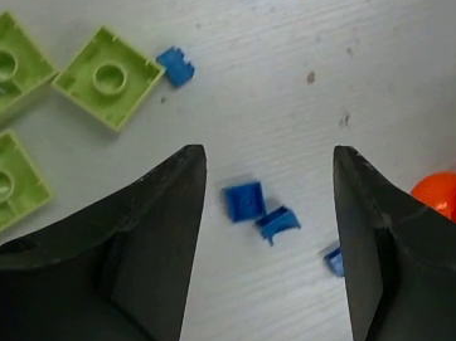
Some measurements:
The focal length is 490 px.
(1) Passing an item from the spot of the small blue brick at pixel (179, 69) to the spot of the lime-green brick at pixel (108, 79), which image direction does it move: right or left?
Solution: left
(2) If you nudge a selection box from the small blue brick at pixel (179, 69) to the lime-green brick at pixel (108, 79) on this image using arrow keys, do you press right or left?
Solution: left
